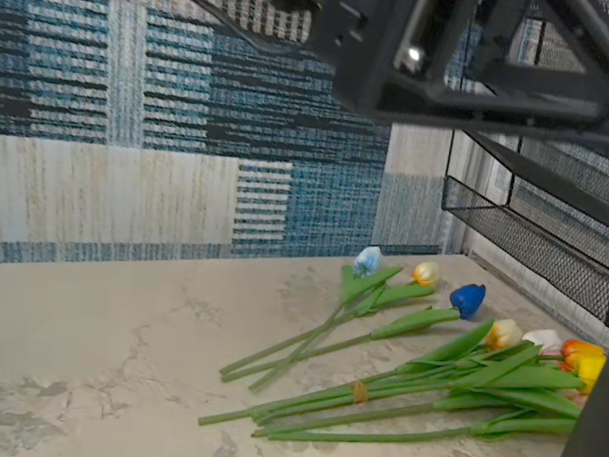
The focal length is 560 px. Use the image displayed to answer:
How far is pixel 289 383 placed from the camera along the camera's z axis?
49.5 centimetres

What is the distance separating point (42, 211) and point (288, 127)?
11.40 inches

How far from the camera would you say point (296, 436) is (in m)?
0.428

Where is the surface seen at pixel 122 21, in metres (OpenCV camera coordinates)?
(-0.178, -0.201, 0.676)

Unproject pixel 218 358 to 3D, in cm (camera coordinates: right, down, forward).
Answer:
(-6.8, 10.9, 51.9)

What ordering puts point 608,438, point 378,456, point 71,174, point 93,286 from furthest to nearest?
point 71,174 > point 93,286 > point 378,456 > point 608,438

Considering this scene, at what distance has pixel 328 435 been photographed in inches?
16.84

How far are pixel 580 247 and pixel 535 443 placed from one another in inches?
12.85

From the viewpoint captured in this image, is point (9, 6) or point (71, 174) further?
point (71, 174)

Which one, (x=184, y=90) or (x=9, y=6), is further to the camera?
(x=184, y=90)

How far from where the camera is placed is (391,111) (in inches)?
6.19

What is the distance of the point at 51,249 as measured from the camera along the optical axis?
0.730m

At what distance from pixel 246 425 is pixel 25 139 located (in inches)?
16.14

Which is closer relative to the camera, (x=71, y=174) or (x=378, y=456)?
(x=378, y=456)

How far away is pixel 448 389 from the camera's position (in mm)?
475

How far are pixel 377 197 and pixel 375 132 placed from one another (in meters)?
0.092

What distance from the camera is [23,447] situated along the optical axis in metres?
0.406

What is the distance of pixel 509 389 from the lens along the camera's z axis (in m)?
0.450

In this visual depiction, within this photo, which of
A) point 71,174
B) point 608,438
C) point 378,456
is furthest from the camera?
point 71,174

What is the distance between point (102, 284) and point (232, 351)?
0.563 ft

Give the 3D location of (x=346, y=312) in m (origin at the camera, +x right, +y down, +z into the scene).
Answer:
(0.051, 0.088, 0.618)

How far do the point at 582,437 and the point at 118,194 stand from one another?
0.639 m

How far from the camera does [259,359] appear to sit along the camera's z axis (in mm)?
524
